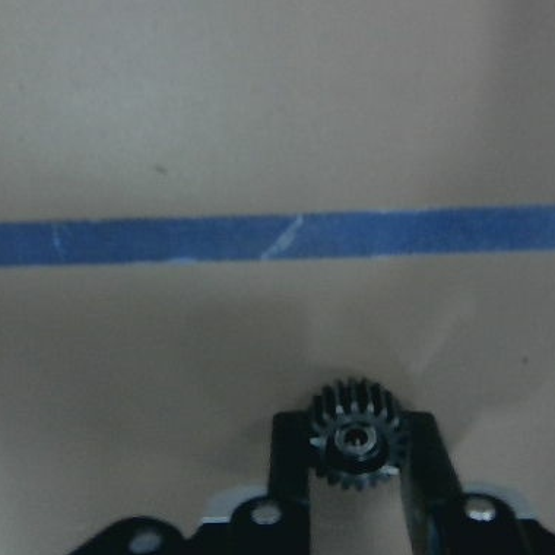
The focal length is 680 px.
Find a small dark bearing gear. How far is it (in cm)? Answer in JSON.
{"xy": [360, 434], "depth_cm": 14.5}
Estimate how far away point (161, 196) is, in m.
0.140
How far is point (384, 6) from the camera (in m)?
0.129
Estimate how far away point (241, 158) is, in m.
0.138
